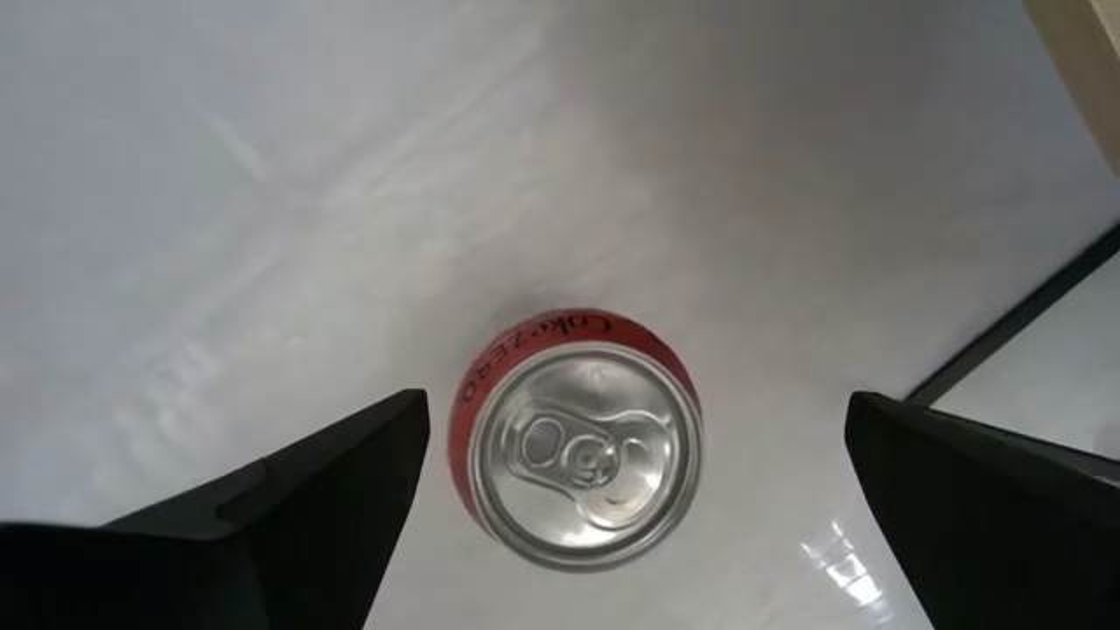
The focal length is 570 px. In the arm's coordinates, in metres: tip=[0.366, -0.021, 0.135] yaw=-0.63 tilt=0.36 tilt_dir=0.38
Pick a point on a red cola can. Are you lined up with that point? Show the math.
Red cola can: pixel (578, 427)
Going straight down, the gripper lands at: (594, 402)
Gap right in the image ~ -0.004 m
Gap up in the image ~ -0.005 m
Image right, in the arm's axes = (cos(yaw), sin(yaw)) = (cos(-0.63), sin(-0.63)) = (0.808, -0.589)
Image up, in the arm's axes = (-sin(yaw), cos(yaw)) = (0.589, 0.808)
Move = gap right * image right + gap up * image up = -0.004 * (0.808, -0.589) + (-0.005) * (0.589, 0.808) = (-0.006, -0.002) m
New position = tip + move = (0.366, -0.021) + (-0.006, -0.002) = (0.360, -0.023) m
Distance to move = sqrt((-0.006)**2 + (-0.002)**2) = 0.006 m
Lined up (within 0.02 m)? 0.006 < 0.02, so yes
